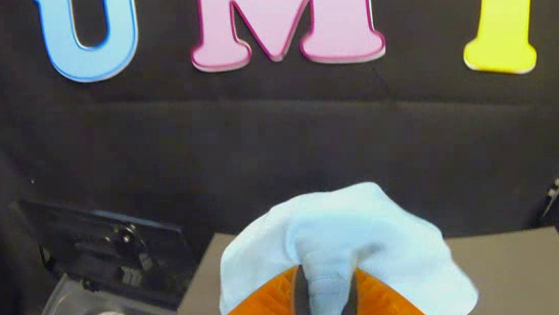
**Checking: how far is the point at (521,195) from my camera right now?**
66.3 cm

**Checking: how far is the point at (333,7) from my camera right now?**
50.7 cm

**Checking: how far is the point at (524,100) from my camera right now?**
53.1 cm

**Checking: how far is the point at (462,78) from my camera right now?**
53.5 cm

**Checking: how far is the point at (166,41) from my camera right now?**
58.7 cm

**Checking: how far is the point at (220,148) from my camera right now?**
70.5 cm

